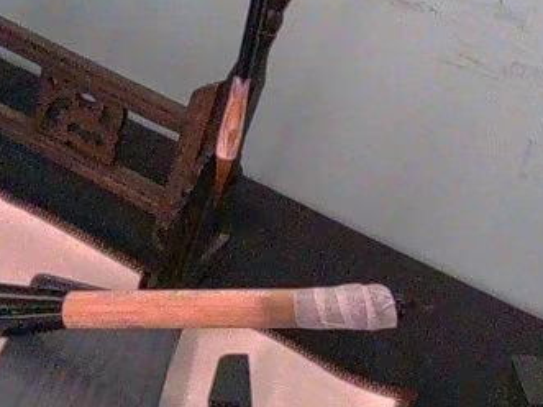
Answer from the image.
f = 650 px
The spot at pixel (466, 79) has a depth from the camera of 41.2 centimetres.
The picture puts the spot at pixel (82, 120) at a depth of 33.4 centimetres.
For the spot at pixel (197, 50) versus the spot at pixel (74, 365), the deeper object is the spot at pixel (197, 50).
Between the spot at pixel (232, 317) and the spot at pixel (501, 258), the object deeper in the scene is the spot at pixel (501, 258).
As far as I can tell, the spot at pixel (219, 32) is 46.7 centimetres from the camera.
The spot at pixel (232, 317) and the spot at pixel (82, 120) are 15.8 centimetres apart.
